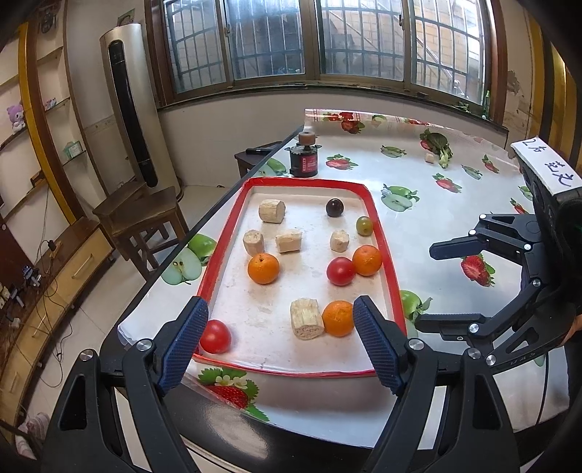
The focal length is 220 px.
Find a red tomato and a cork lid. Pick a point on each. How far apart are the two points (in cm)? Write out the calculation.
Red tomato: at (340, 271), depth ~ 23.6 cm
Cork lid: at (306, 136), depth ~ 40.3 cm
Difference in the image plane ~ 23.4 cm
Depth difference = 40.3 - 23.6 = 16.7 cm
Straight-line distance = sqrt(difference in the image plane**2 + depth difference**2) = sqrt(23.4**2 + 16.7**2) = 28.7 cm
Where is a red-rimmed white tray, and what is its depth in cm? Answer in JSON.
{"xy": [255, 311], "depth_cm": 23.3}
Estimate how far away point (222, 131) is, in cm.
161.4
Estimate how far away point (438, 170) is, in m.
0.462
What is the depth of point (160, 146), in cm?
163.9
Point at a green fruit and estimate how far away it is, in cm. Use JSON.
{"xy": [184, 268], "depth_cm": 27.4}
